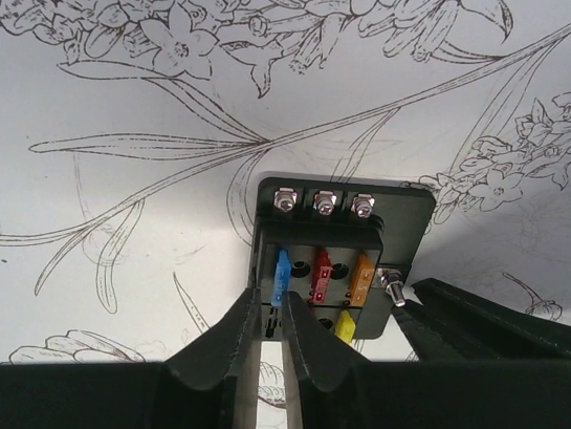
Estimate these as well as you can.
How big is the gap between the gripper tips and the red fuse at (322, 262)? Answer: About 2.7 cm.
I need to line up with the blue fuse at (282, 273). How far sideways? Answer: 0.9 cm right, roughly.
Distance the end effector must still advance to draw even with the blue fuse at (282, 273)? Answer: Something like 0.7 cm.
